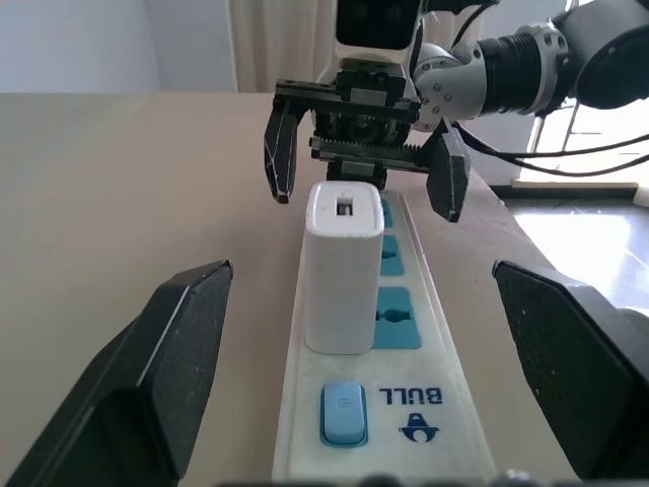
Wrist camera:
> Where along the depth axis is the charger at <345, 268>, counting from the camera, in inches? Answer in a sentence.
I'd estimate 4.6 in.
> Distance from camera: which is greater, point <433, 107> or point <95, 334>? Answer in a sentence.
That's point <433, 107>.
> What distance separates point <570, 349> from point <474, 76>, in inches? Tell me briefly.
Straight line: 10.5 in.
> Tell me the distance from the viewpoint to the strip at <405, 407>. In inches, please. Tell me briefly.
Roughly 4.6 in from the viewpoint.
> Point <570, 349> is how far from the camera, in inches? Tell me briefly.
2.8 in.
